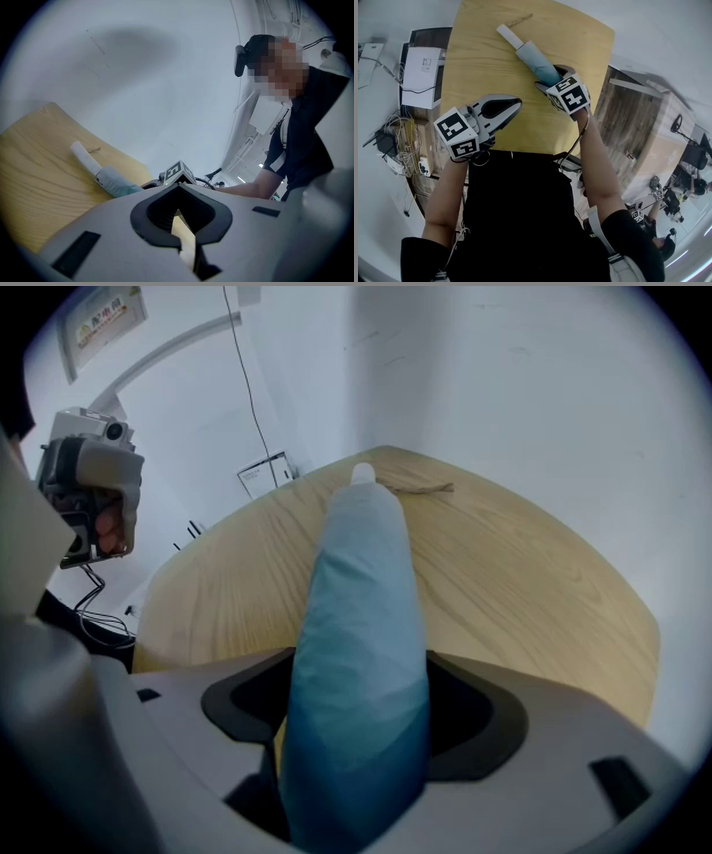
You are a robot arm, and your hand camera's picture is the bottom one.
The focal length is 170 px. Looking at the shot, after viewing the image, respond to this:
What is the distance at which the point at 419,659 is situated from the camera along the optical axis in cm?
6.4

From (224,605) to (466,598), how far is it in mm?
227

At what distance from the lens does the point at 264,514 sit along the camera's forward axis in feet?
0.82

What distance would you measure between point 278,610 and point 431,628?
123 millimetres

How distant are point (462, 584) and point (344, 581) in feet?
0.34

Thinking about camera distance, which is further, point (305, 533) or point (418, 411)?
point (418, 411)

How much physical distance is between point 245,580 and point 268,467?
0.93m

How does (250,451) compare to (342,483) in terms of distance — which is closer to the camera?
(342,483)

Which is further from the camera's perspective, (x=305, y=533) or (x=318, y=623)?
(x=305, y=533)

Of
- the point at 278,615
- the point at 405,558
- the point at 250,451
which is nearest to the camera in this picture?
the point at 405,558

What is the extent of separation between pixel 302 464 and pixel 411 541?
983 mm

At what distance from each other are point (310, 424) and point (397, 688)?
0.83m

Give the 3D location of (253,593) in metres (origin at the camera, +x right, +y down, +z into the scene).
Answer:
(-0.101, 0.023, 0.158)

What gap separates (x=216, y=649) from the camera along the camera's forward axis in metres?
0.13

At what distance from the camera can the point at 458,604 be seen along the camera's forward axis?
0.12m

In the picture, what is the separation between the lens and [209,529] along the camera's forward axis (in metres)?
0.28

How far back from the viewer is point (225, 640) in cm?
13.2

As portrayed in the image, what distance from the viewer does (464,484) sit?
0.690 feet

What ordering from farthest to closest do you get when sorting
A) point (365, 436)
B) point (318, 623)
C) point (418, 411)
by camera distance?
1. point (365, 436)
2. point (418, 411)
3. point (318, 623)

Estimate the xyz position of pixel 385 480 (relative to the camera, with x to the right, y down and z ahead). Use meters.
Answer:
(0.045, -0.139, 0.247)

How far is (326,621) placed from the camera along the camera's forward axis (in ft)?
0.22

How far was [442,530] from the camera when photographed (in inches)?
6.48

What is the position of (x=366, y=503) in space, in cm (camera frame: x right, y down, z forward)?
(0.7, -4.1, 10.4)
